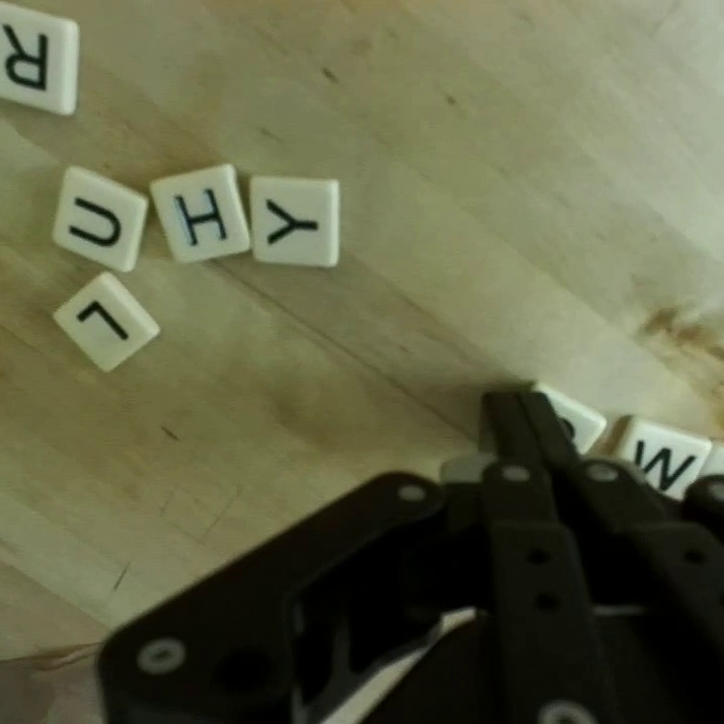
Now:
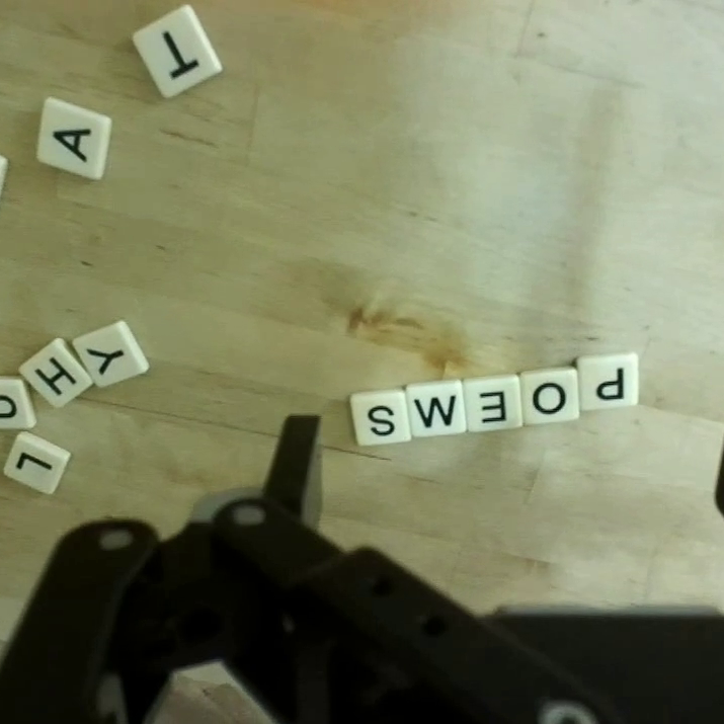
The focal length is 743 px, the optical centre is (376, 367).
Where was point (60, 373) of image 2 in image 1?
[210, 215]
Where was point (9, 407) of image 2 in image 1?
[110, 231]
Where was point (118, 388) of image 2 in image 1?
[278, 272]
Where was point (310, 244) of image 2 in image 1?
[666, 192]
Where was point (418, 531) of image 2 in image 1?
hidden
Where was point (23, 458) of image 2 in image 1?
[93, 308]
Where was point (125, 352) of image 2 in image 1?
[319, 228]
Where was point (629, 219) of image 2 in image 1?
out of view
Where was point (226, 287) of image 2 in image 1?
[510, 199]
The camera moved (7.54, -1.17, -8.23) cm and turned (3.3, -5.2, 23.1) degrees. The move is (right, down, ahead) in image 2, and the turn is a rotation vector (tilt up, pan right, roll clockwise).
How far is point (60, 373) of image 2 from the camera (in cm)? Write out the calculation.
Same point in image 1: (210, 215)
Lens distortion: small
Without the rotation = (210, 215) rotated by (-3.3, 5.2, -23.1) degrees = (242, 322)
Disparity in x = 242 - 60 = 182 px
Pixels from centre = 242 - 376 = -134 px
Depth = (focal length * move right - pixels from centre * move ahead) / disparity = (743 * 7.54 - (-134) * (-8.23)) / 182 = (5602.22 - 1102.82) / 182 = 4499.4 / 182 = 24.7 cm
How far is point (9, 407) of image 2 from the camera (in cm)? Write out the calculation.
Same point in image 1: (110, 231)
Lens distortion: small
Without the rotation = (110, 231) rotated by (-3.3, 5.2, -23.1) degrees = (161, 375)
Disparity in x = 161 - 9 = 152 px
Pixels from centre = 161 - 376 = -215 px
Depth = (focal length * move right - pixels from centre * move ahead) / disparity = (743 * 7.54 - (-215) * (-8.23)) / 152 = (5602.22 - 1769.45) / 152 = 3832.77 / 152 = 25.2 cm
